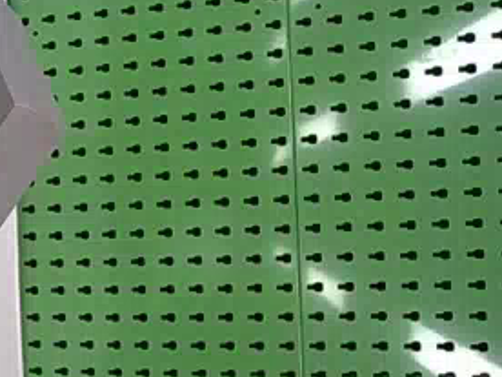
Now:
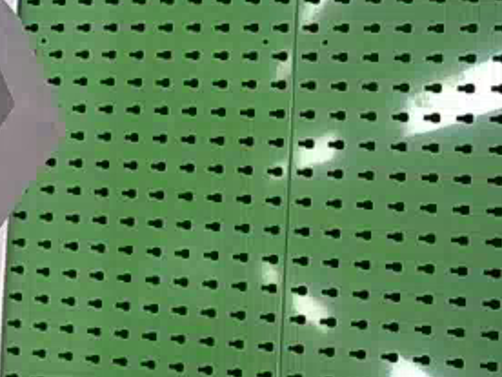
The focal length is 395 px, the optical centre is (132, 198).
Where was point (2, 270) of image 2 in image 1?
[16, 266]
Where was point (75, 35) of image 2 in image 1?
[66, 24]
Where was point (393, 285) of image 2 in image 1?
[409, 243]
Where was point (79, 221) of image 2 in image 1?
[87, 209]
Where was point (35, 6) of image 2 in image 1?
out of view
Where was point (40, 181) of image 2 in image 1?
[46, 173]
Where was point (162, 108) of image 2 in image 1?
[160, 89]
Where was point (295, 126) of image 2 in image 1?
[295, 94]
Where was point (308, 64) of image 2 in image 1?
[302, 30]
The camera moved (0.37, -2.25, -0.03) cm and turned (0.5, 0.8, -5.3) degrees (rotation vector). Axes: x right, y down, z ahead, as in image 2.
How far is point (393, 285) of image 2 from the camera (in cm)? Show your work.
In image 1: (409, 243)
Lens distortion: small
Corrected for the turn = (409, 243) rotated by (-0.5, -0.8, 5.3) degrees = (396, 271)
Shift in y = 271 - 285 = -14 px
Pixels from centre = 271 - 198 = 73 px
Depth = (focal length × move down - pixels from centre × move ahead) / shift = (395 × (-2.25) - 73 × (-0.03)) / (-14) = (-888.75 - (-2.19)) / (-14) = -886.56 / (-14) = 63.3 cm
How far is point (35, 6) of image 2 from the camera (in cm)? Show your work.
In image 1: out of view, so can't triangulate
Depth ≈ 72.6 cm
